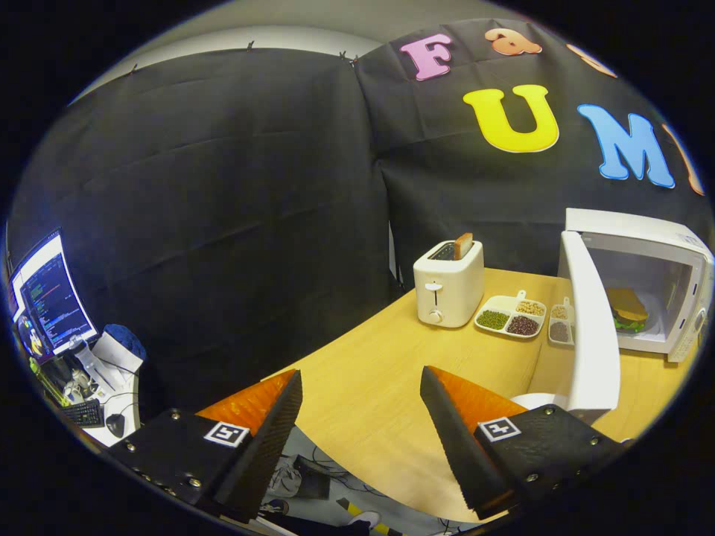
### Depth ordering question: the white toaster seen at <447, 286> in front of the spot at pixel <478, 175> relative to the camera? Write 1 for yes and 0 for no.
1

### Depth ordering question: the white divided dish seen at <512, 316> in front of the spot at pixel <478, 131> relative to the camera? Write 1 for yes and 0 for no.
1

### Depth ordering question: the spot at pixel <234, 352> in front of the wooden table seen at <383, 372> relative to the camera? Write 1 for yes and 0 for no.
0

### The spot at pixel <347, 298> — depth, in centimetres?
93.8 centimetres

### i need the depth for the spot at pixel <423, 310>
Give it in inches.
20.9 inches

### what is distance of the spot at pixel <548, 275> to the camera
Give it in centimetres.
64.6 centimetres

